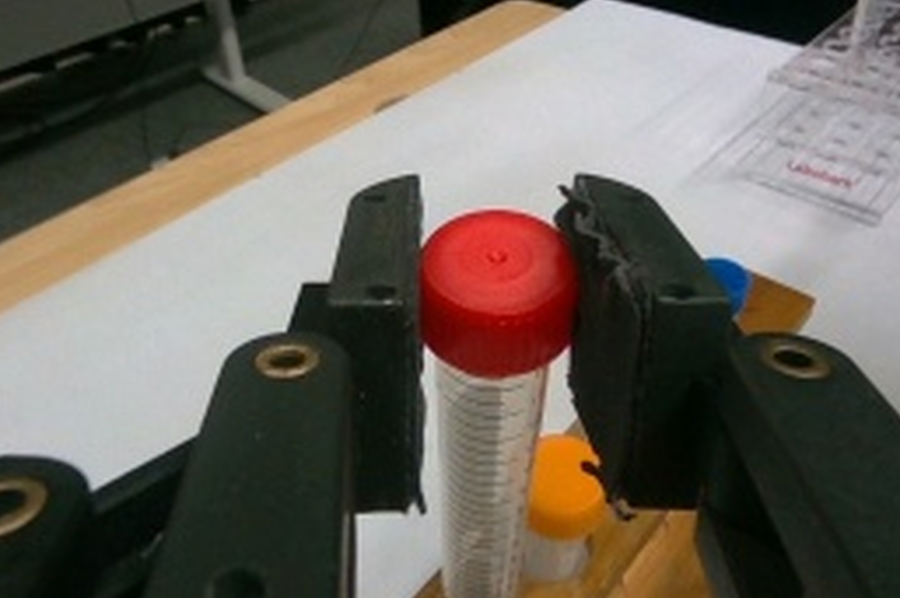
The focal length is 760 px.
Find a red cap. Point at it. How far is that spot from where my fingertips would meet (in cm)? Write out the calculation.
Where the fingertips would meet: pixel (488, 268), depth ≈ 11.4 cm
Red cap: pixel (499, 292), depth ≈ 8.4 cm
Forward = object depth − fingertip depth = 8.4 − 11.4 = -3.0 cm
Right of the fingertips ≈ -0.1 cm
Down from the fingertips ≈ 0.1 cm
Distance = √(forward² + right² + down²) = √((-3.0)² + (-0.1)² + 0.1²) = 3.0 cm
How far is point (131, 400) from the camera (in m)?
0.359
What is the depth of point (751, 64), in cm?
59.6
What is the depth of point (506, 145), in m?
0.525
